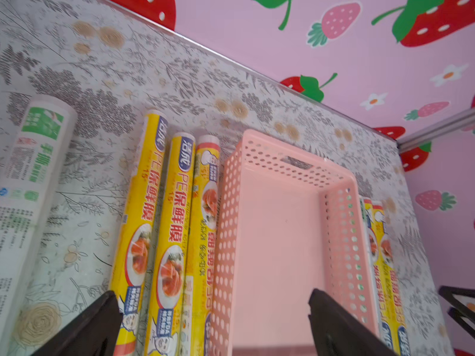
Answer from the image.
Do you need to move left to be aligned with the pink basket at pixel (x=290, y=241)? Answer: no
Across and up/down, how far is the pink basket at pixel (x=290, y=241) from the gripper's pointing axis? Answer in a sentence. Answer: You'd move 13.5 cm to the right and 16.8 cm down.
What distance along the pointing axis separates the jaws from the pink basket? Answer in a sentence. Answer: That'd be 22.2 cm.
